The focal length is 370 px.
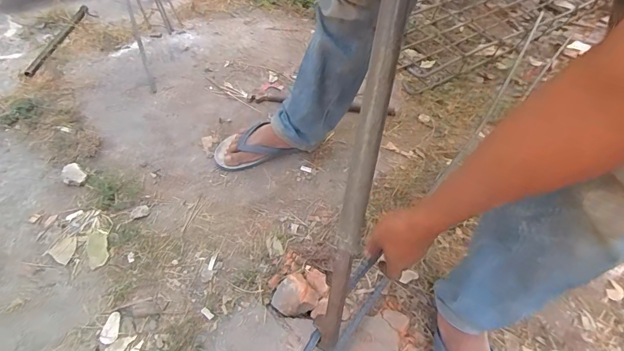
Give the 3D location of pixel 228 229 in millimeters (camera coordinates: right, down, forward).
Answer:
(-175, 110, 748)

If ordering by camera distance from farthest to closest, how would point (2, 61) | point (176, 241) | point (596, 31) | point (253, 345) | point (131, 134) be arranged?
point (596, 31), point (2, 61), point (131, 134), point (176, 241), point (253, 345)

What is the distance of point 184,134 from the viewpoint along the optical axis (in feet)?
2.934

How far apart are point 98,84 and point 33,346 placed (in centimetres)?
68.6

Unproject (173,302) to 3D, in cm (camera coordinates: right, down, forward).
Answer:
(-25.0, 22.8, 64.7)

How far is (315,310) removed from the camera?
0.666 metres

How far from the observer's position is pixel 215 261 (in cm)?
70.0

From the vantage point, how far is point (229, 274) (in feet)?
2.253

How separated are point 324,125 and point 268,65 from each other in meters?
0.412

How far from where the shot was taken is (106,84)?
0.981m

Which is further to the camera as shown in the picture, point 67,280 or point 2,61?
point 2,61

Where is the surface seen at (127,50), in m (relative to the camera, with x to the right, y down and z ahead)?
(-0.584, -0.392, 1.088)

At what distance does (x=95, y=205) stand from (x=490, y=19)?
4.520ft

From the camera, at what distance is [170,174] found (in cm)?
82.3

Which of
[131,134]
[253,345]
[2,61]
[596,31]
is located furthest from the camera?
[596,31]

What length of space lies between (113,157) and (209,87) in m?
0.329

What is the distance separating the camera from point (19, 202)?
738mm

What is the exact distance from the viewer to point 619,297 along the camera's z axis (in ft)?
2.572

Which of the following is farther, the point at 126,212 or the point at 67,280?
the point at 126,212

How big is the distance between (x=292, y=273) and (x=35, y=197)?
588 mm

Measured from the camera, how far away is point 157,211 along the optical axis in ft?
2.487

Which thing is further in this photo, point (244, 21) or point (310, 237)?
point (244, 21)

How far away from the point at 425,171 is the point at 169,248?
595 millimetres
